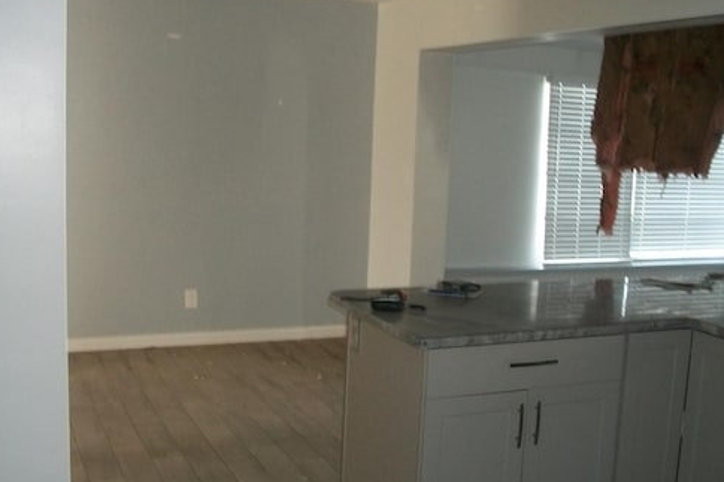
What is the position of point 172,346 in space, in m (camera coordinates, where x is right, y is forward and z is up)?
(-1.33, 5.90, -0.74)

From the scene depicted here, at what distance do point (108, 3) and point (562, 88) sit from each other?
3.24 meters

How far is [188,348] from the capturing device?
5900 mm

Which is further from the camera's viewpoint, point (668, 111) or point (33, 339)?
point (668, 111)

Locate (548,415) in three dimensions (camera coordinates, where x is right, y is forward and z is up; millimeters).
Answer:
(659, 2972, -616)

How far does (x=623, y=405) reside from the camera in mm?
3130

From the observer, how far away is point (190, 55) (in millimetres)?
5716

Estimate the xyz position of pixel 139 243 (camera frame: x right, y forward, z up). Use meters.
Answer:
(-1.52, 5.74, -0.02)

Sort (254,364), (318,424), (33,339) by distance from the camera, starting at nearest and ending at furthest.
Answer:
1. (33,339)
2. (318,424)
3. (254,364)

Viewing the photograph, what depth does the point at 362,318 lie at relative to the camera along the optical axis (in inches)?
123

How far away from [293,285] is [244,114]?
1300 millimetres

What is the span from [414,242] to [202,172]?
1550 mm

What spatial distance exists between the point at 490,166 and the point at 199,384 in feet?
8.38

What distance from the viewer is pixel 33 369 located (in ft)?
5.25

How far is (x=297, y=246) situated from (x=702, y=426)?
11.7ft

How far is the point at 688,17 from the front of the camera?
3.47 meters

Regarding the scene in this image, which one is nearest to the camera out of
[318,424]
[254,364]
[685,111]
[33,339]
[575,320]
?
[33,339]

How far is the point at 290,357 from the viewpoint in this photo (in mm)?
5802

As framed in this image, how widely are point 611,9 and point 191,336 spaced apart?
3626mm

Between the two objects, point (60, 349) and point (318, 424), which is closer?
point (60, 349)

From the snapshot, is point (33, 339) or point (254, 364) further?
point (254, 364)

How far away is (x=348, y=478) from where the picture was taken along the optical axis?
3.28m

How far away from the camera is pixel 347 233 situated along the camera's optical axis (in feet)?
20.7
